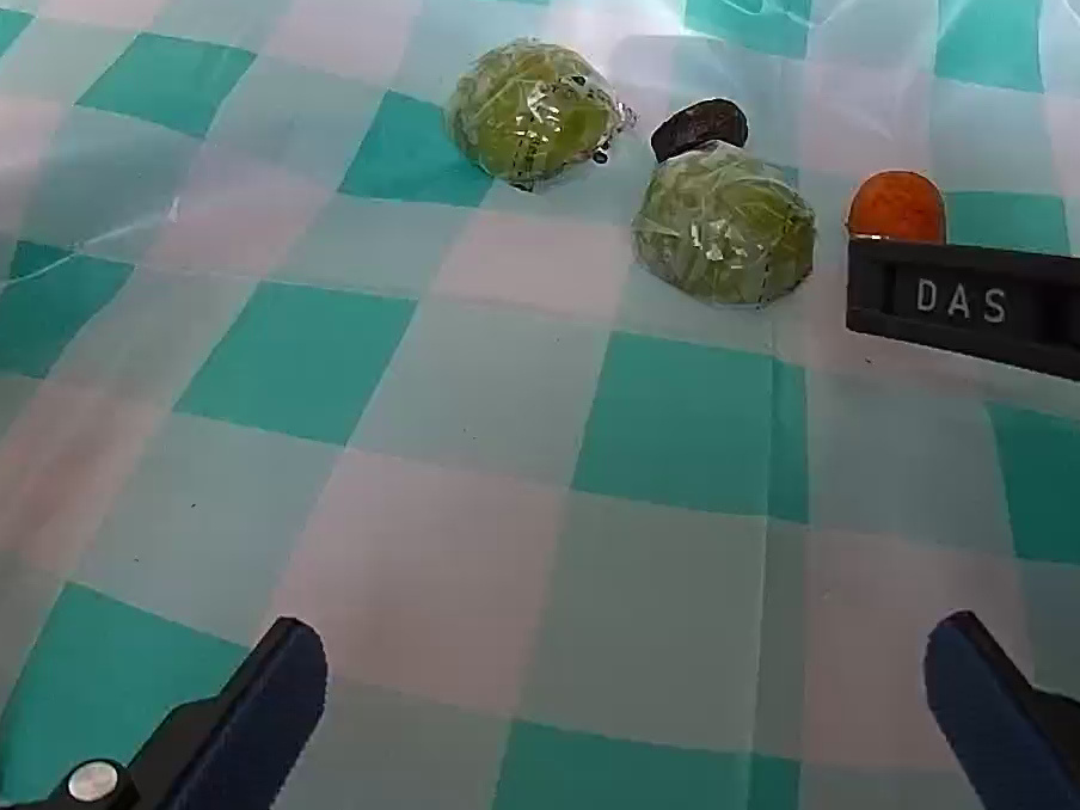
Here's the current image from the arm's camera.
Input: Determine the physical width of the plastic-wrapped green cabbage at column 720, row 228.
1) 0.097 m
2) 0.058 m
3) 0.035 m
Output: 2
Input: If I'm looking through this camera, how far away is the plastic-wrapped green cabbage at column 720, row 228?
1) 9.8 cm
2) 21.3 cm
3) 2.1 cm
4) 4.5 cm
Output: 2
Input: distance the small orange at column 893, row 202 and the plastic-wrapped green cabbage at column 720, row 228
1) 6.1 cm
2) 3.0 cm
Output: 1
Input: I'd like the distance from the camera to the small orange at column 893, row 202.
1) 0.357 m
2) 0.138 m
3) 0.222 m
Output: 3
